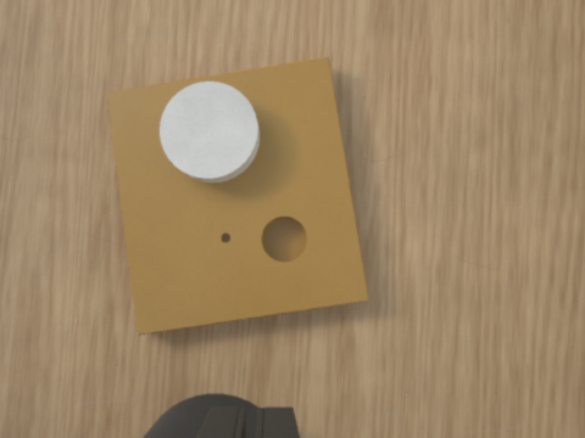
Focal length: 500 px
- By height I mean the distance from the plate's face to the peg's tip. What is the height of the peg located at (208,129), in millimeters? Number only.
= 15
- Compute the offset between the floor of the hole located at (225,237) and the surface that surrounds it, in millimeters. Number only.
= 4
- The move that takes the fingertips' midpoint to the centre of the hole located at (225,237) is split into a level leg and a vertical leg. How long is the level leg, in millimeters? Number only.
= 64
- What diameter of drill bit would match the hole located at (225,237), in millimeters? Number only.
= 5
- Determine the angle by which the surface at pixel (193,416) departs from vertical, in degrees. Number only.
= 0
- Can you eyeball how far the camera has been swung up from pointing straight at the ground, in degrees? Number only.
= 4
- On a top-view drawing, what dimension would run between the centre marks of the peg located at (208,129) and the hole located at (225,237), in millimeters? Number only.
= 52
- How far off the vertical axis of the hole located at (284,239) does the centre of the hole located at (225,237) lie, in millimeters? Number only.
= 29
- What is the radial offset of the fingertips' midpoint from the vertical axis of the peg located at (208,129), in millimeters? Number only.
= 116
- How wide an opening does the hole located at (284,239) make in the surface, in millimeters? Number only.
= 23
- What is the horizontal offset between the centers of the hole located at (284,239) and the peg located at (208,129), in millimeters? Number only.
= 64
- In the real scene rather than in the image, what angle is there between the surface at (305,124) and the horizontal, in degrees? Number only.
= 0
